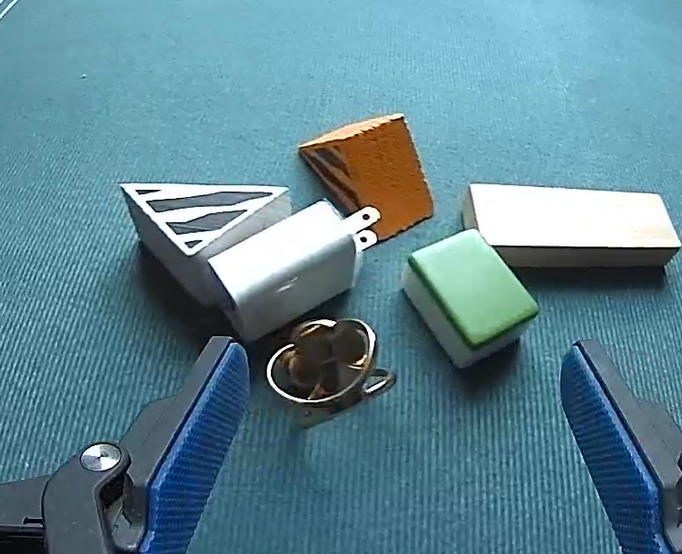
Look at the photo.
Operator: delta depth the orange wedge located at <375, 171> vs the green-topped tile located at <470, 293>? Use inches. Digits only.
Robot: 1.2
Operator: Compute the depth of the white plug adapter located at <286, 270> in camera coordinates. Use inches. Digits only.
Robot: 6.4
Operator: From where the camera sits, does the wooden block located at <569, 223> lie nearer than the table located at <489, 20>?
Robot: yes
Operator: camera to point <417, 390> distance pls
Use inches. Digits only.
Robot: 6.9
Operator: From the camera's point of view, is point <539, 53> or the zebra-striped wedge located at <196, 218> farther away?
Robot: point <539, 53>
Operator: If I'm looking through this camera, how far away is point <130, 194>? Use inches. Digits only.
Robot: 6.9
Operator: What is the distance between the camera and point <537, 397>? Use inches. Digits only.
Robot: 6.9
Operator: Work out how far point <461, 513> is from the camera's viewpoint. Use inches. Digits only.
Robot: 6.1
